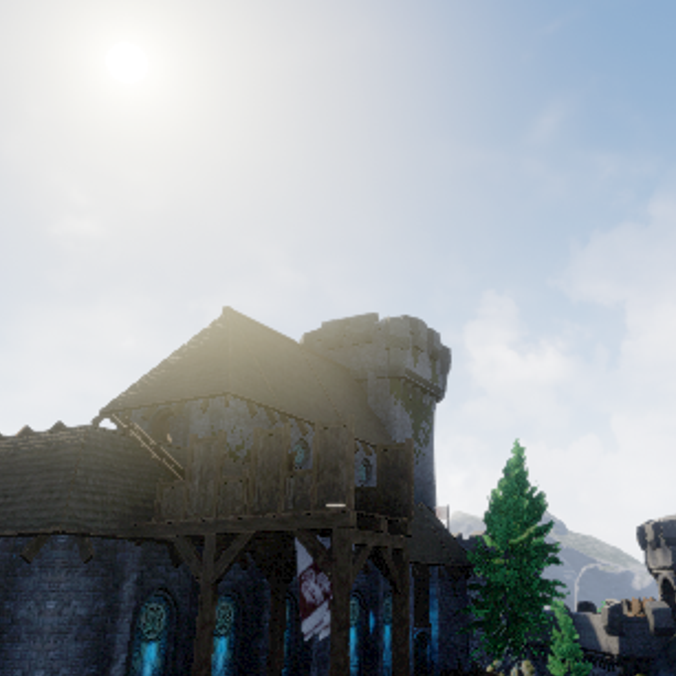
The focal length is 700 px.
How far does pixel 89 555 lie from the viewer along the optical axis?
1834 centimetres

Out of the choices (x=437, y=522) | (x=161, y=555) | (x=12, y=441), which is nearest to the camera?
(x=161, y=555)

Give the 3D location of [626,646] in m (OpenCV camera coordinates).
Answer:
(20.73, 21.91, 49.38)

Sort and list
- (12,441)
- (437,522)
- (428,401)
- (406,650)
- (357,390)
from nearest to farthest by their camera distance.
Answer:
1. (406,650)
2. (12,441)
3. (437,522)
4. (357,390)
5. (428,401)

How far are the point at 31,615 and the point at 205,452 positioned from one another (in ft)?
17.9

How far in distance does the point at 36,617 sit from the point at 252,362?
627 inches

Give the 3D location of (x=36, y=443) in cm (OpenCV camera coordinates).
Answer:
(-883, 312, 2227)

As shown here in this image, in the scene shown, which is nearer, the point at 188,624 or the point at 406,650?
the point at 406,650

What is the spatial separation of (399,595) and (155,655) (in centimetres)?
727

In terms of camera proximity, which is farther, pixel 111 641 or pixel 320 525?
pixel 111 641

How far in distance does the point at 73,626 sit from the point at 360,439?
65.5 ft

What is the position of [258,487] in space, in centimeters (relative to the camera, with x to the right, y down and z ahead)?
(-187, 374, 1818)

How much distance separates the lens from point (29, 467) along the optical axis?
21201 millimetres

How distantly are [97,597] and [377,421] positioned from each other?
24.0m

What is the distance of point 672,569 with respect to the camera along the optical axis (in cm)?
5013

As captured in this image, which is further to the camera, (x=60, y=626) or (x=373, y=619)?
(x=373, y=619)

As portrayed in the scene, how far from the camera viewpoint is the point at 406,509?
19244 mm

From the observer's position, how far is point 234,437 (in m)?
29.4

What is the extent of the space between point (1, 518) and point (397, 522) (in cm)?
1034

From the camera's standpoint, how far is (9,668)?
713 inches

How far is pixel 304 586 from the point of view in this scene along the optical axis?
64.2ft

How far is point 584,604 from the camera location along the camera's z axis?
64126 millimetres

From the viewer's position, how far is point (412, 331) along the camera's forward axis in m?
44.5
